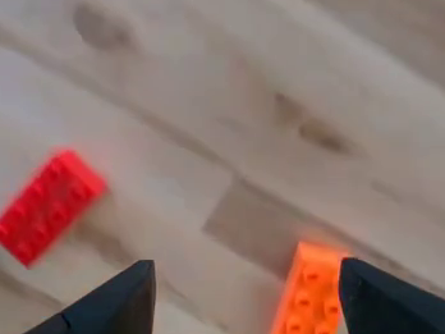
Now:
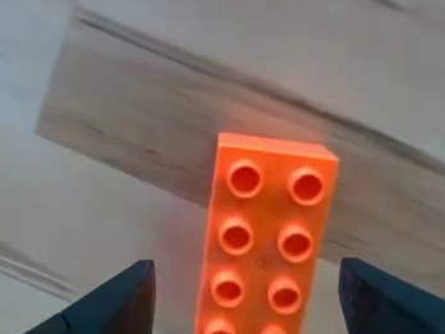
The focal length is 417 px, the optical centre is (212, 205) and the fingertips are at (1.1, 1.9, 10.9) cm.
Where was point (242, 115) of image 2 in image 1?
[310, 237]
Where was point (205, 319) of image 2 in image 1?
out of view
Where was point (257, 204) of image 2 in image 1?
[315, 287]
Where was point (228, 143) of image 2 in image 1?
[303, 252]
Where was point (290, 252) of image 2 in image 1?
[328, 313]
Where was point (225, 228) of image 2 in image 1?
[297, 295]
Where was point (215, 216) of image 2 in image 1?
[293, 289]
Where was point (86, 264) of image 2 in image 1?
[214, 304]
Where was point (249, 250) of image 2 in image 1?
[308, 309]
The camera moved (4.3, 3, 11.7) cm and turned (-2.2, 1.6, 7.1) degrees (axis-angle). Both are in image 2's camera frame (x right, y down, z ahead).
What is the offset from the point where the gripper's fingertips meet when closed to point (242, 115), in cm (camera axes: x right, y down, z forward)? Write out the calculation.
Same point in image 1: (310, 237)
Lens distortion: small
With the camera's turn undone = (310, 237) rotated by (2.2, -1.6, -7.1) degrees = (300, 209)
Shift in y = 209 - 115 = 94 px
Pixels from centre = 209 - 205 = 4 px
Depth = (focal length * move down - pixels from centre * move ahead) / shift = (417 * 3 - 4 * 11.7) / 94 = (1251 - 46.8) / 94 = 1204.2 / 94 = 12.8 cm
Right of the camera = (x - centre x) * depth / focal length = (242 - 212) * 12.8 / 417 = 0.9 cm
Down from the camera = (y - centre y) * depth / focal length = (115 - 205) * 12.8 / 417 = -2.8 cm
From the fingertips = (right, down, depth) - fingertips = (0.9, -2.8, 12.8) - (1.1, 1.9, 10.9) = (-0.2, -4.7, 1.9) cm
Between the fingers? no
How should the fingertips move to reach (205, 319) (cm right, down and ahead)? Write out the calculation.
Same point in image 1: out of view, so can't triangulate
Depth by eye ~ 12.0 cm
Right of the camera = (x - centre x) * depth / focal length = (205 - 212) * 12.0 / 417 = -0.2 cm
Down from the camera = (y - centre y) * depth / focal length = (319 - 205) * 12.0 / 417 = 3.3 cm
From the fingertips = (right, down, depth) - fingertips = (-0.2, 3.3, 12.0) - (1.1, 1.9, 10.9) = (-1.3, 1.4, 1.1) cm
Between the fingers? maybe
